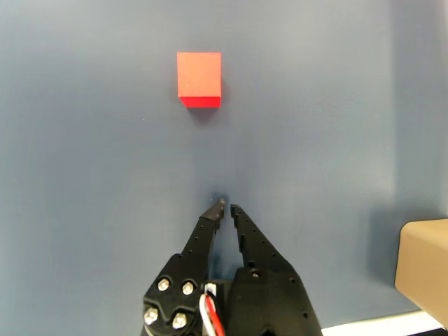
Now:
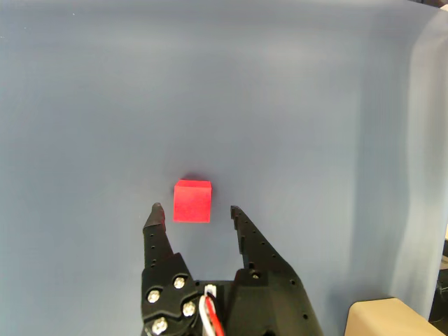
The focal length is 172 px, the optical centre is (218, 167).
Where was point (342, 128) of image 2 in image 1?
out of view
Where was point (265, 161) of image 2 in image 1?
[286, 46]
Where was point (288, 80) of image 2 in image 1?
out of view
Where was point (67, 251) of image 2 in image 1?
[55, 175]
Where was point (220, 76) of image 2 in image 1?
out of view
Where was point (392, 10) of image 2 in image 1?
out of view
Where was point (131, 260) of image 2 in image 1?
[130, 182]
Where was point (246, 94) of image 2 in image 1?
out of view
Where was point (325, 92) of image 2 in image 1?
out of view
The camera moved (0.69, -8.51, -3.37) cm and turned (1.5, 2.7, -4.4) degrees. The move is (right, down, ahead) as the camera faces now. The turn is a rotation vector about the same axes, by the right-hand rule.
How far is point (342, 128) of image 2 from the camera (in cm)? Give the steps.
Match in image 1: out of view, so can't triangulate
Depth ≈ 18.0 cm
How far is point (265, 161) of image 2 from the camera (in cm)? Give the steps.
Match in image 1: (286, 46)
Lens distortion: small
Corrected for the turn = (286, 46) rotated by (-1.5, -2.7, 4.4) degrees = (284, 60)
Parallax in y = 60 - 161 = -101 px
Pixels from centre = 60 - 167 = -107 px
Depth = (focal length * move down - pixels from centre * move ahead) / parallax = (172 * (-8.51) - (-107) * (-3.37)) / (-101) = (-1463.72 - 360.59) / (-101) = -1824.31 / (-101) = 18.1 cm
